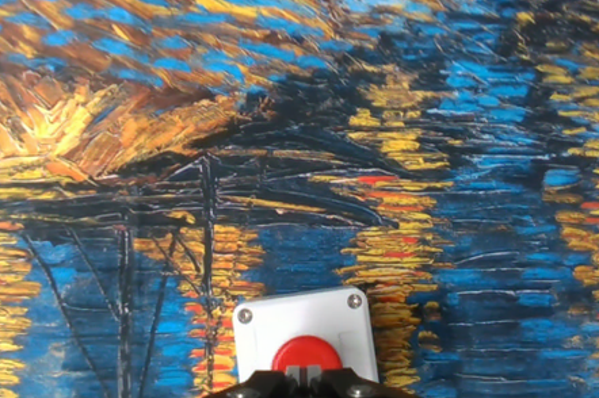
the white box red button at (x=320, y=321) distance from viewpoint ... 29.5 cm.
